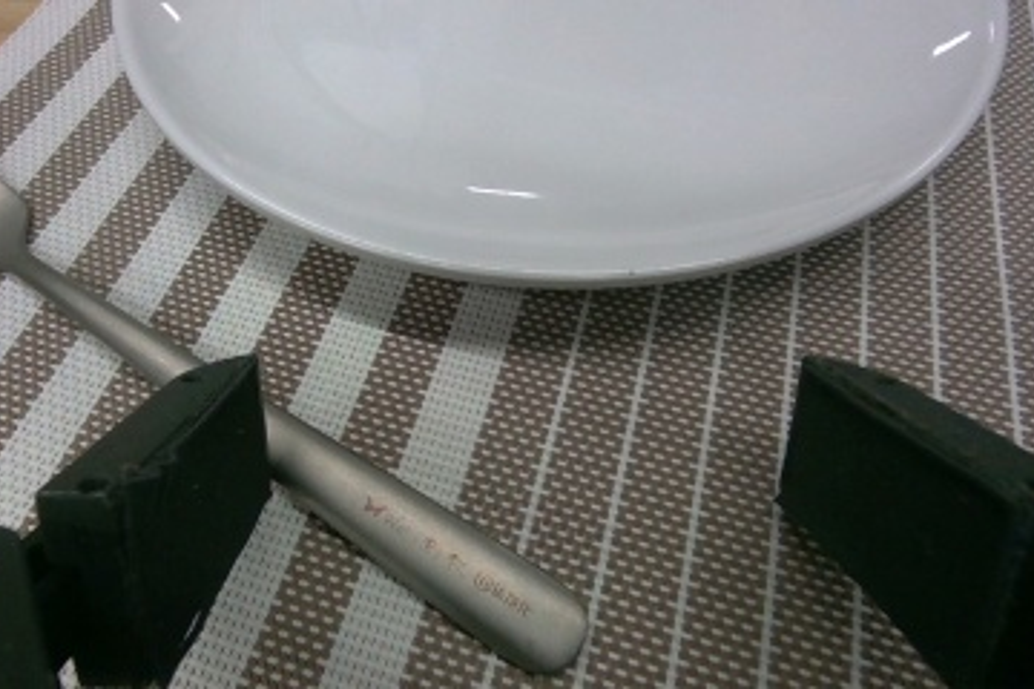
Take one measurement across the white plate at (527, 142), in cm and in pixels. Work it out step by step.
Real size ~ 14.2 cm
Edges: (176, 143), (955, 143)
Size in the image = 955 - 176 = 779 px
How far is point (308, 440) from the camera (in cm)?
9.0
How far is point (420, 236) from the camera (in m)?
0.110
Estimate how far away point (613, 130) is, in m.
0.136
